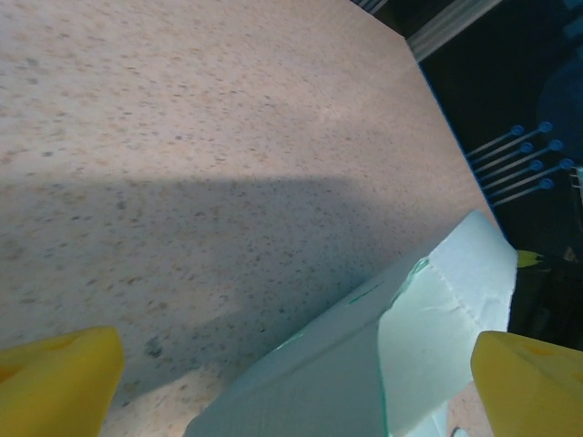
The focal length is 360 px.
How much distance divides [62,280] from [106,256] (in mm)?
21

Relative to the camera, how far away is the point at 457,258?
14.3 cm

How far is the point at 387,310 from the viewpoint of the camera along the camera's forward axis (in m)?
0.10

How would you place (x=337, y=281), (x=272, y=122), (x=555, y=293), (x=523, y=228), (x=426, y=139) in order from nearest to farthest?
(x=555, y=293)
(x=337, y=281)
(x=272, y=122)
(x=426, y=139)
(x=523, y=228)

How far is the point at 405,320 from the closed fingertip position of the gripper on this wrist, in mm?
33

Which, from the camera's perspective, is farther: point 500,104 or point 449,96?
point 449,96

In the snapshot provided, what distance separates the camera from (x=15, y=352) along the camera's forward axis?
7.5 centimetres

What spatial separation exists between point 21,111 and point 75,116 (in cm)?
2.2

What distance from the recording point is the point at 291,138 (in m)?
0.30

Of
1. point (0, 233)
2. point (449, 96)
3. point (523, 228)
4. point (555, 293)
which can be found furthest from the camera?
point (449, 96)

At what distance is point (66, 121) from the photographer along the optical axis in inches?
6.90

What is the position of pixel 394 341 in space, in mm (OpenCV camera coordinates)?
(29, 34, 97)

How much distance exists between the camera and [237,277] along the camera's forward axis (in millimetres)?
208

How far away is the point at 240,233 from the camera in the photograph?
22.3 centimetres

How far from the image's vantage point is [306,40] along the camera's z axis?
0.40 meters

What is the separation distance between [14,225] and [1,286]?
0.03 metres

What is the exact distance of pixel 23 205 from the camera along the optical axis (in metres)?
0.15

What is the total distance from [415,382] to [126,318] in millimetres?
124

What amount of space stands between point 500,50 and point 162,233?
73.3 centimetres

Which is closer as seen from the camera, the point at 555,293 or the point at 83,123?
the point at 83,123

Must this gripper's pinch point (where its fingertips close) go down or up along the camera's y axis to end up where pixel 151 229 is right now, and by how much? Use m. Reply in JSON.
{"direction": "up", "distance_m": 0.028}

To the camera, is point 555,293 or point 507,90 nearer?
point 555,293

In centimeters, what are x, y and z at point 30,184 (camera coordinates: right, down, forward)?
(-11.4, -1.5, 15.3)

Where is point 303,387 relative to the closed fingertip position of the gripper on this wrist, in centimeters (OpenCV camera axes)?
(0.2, 1.1, 0.1)

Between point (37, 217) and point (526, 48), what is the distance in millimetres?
779

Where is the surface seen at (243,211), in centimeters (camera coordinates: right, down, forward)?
(-3.1, -0.4, 23.2)

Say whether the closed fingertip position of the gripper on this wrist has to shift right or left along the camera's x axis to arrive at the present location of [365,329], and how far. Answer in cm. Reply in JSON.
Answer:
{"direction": "right", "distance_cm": 1.7}
